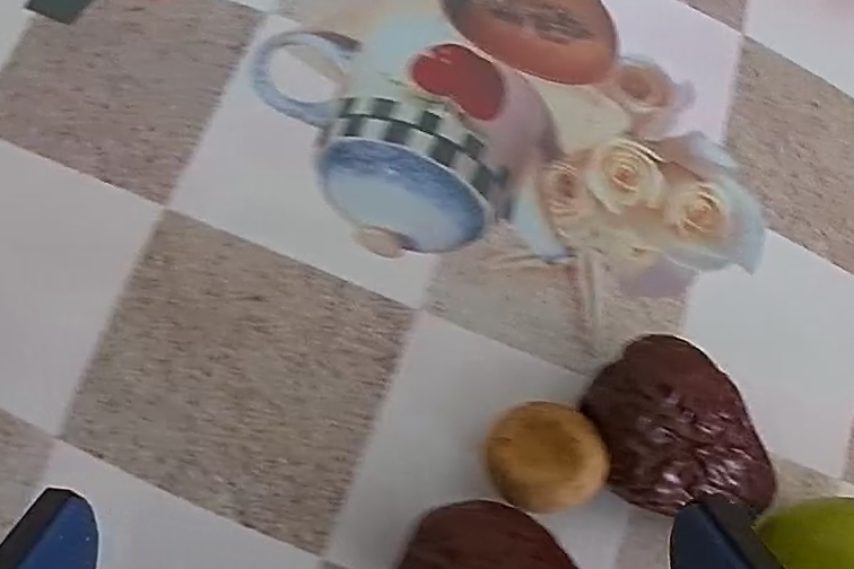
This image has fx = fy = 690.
Prompt: Is the small tan fruit @ (x=545, y=452)'s width bigger than 2 inches?
A. Yes
B. No
Response: B. No

Prompt: Camera-to-small tan fruit @ (x=545, y=452) range?
A. 3.0 inches
B. 5.3 inches
Response: B. 5.3 inches

